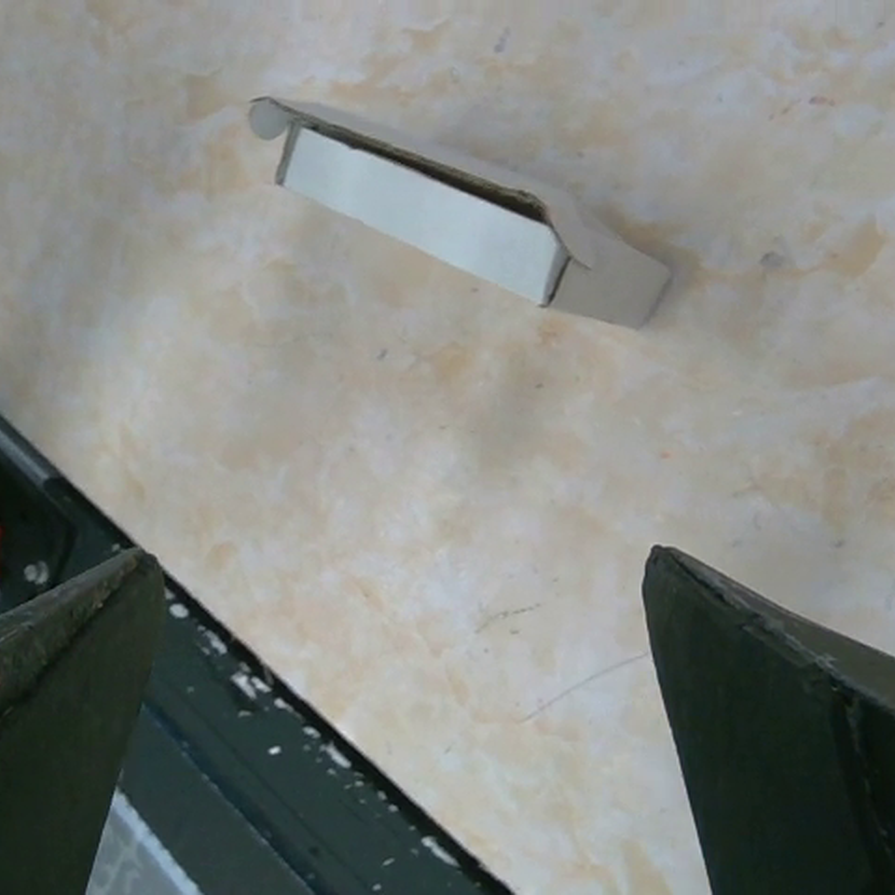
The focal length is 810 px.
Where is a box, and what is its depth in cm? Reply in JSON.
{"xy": [459, 206], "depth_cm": 25.9}
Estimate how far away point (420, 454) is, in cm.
36.1
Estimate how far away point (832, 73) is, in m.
0.276
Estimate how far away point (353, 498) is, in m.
0.380
